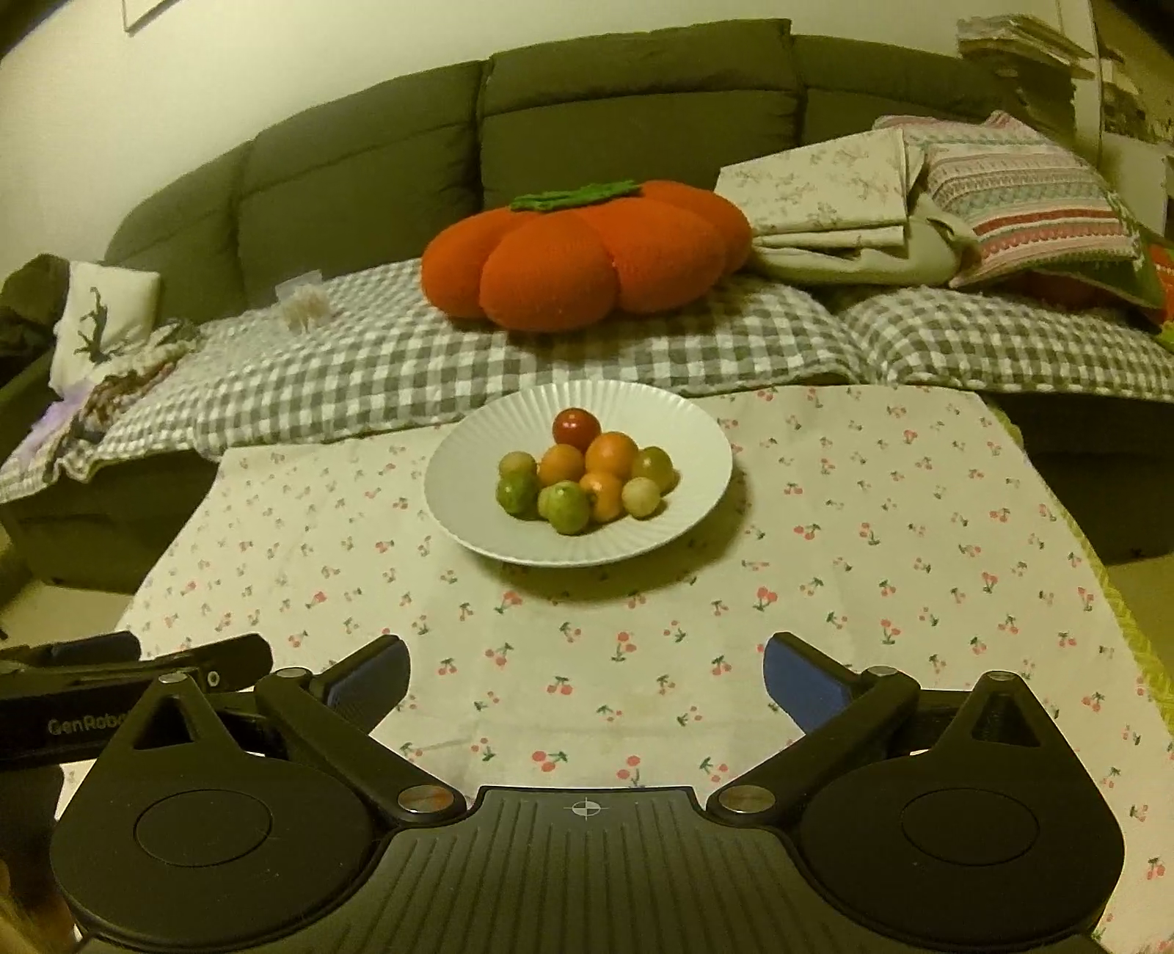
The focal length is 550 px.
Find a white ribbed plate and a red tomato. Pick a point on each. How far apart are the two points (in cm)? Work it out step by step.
White ribbed plate: at (462, 468), depth ≈ 39.9 cm
Red tomato: at (577, 425), depth ≈ 40.6 cm
Difference in the image plane ≈ 9.1 cm
Depth difference = 40.6 − 39.9 = 0.7 cm
Total distance = √(difference in the image plane² + depth difference²) = √(9.1² + 0.7²) = 9.1 cm
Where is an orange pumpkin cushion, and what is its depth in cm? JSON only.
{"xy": [642, 249], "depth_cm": 45.7}
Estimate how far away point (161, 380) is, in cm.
75.9
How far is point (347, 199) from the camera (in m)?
0.89
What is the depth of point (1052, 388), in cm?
42.3
